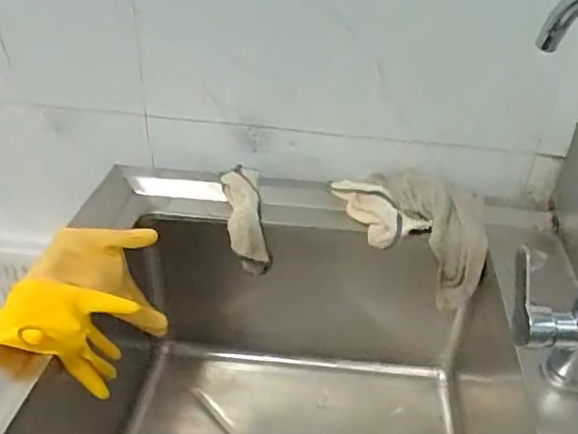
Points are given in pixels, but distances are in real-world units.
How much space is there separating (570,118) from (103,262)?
0.749 m

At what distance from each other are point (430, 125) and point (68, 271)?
590 mm

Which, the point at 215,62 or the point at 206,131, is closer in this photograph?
the point at 215,62

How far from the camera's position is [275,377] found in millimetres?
961

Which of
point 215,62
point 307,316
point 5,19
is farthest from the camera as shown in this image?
point 307,316

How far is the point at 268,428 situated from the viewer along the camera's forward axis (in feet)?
2.903

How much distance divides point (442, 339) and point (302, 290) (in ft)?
0.830

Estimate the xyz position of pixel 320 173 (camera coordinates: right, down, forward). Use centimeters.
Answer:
(5.4, -7.4, 99.1)

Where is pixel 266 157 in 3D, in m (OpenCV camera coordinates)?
(-0.036, -0.097, 0.971)

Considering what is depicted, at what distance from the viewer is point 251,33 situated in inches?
25.52

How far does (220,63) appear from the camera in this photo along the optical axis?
2.501 ft

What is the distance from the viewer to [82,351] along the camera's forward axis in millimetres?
655

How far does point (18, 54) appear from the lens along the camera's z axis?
0.904 metres

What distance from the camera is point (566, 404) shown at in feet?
1.902

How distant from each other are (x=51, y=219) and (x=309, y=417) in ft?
1.946

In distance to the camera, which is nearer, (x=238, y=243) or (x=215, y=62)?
(x=215, y=62)

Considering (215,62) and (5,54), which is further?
(5,54)

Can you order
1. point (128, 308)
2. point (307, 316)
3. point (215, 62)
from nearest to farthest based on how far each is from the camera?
point (128, 308)
point (215, 62)
point (307, 316)

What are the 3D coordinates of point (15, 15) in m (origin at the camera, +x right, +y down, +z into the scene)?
(-0.376, -0.276, 0.837)

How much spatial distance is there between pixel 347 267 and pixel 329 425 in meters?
0.249

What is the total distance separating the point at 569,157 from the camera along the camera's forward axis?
32.83 inches

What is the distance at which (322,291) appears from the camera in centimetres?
99.3

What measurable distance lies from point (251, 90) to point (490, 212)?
0.389 meters
